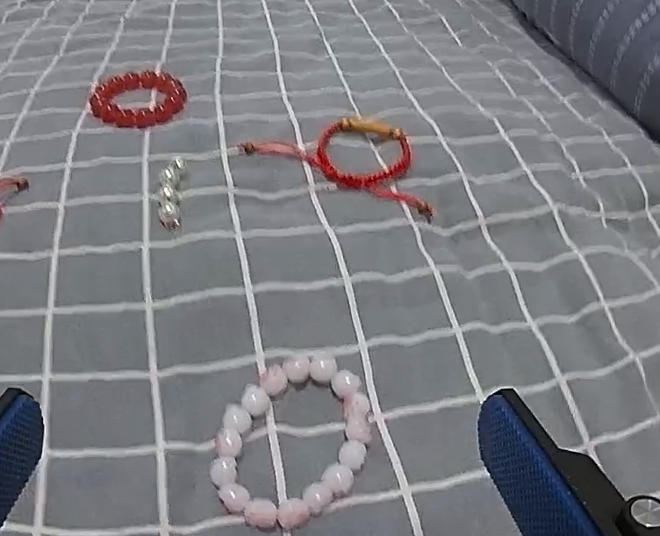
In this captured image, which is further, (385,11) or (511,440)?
(385,11)

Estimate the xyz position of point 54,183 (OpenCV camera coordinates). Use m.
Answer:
(-0.163, -0.050, 0.290)

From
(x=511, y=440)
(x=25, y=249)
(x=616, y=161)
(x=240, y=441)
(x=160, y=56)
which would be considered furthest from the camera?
(x=160, y=56)

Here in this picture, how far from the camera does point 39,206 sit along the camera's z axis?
27.6cm

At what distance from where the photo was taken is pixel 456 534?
7.44 inches

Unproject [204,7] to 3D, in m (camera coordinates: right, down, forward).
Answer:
(-0.128, -0.275, 0.512)

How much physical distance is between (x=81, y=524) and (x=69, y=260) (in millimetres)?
138

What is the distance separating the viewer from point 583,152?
36.6 cm

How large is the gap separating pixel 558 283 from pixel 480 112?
160 millimetres

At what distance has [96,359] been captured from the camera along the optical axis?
22.4 cm

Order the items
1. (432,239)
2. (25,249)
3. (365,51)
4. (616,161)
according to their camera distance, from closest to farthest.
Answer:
(25,249) < (432,239) < (616,161) < (365,51)

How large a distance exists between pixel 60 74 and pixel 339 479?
1.248 ft

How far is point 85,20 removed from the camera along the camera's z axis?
0.47m

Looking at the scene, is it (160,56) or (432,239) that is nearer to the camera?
(432,239)

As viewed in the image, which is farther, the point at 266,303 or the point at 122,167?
the point at 122,167

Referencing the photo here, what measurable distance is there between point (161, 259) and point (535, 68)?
1.328ft

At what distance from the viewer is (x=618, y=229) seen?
1.070 ft

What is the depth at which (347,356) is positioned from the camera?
24.5cm

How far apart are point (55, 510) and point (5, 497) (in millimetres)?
112

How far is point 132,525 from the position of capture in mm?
177

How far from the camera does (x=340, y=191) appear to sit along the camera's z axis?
12.49 inches

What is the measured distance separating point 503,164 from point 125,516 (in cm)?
30.2

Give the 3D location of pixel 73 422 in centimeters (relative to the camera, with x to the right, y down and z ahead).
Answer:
(-10.6, 6.6, 20.2)
